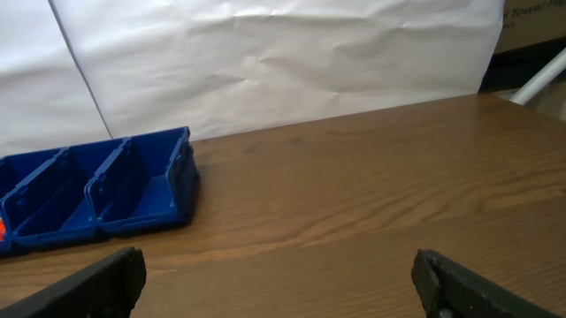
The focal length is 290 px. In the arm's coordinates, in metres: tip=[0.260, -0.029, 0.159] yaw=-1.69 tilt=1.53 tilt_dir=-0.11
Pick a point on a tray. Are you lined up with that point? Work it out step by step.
Tray: pixel (98, 189)
Going straight down, the gripper lands: below the image
Gap right in the image: about -0.244 m
Gap up in the image: about 0.211 m
Image right, in the arm's axes = (cos(yaw), sin(yaw)) = (cos(-1.69), sin(-1.69)) = (-0.119, -0.993)
Image up, in the arm's axes = (-sin(yaw), cos(yaw)) = (0.993, -0.119)
Move = gap right * image right + gap up * image up = -0.244 * (-0.119, -0.993) + 0.211 * (0.993, -0.119) = (0.239, 0.217) m
New position = tip + move = (0.260, -0.029) + (0.239, 0.217) = (0.499, 0.188) m
Length of the move = sqrt(0.239^2 + 0.217^2) = 0.323 m
Lined up (within 0.02 m)? 0.323 >= 0.02, so no
